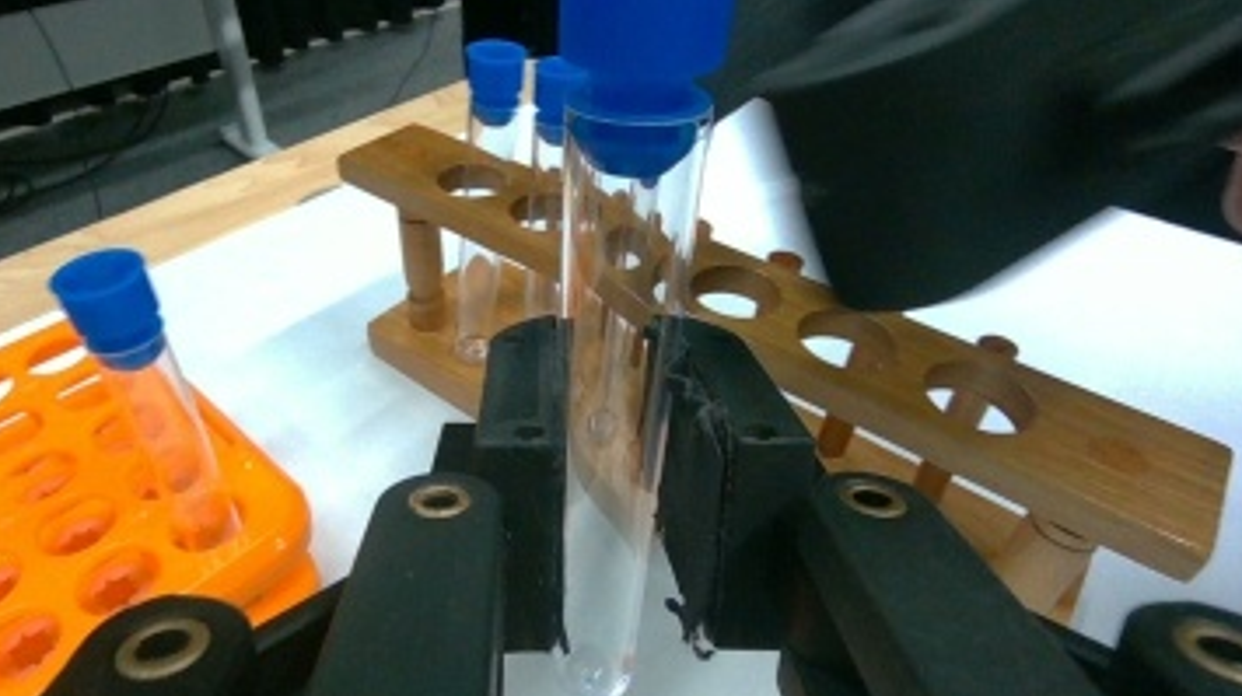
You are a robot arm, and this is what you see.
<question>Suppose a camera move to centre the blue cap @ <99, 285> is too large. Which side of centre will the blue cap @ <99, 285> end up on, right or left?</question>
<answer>right</answer>
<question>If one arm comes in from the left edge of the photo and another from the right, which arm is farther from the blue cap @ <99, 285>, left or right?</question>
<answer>right</answer>
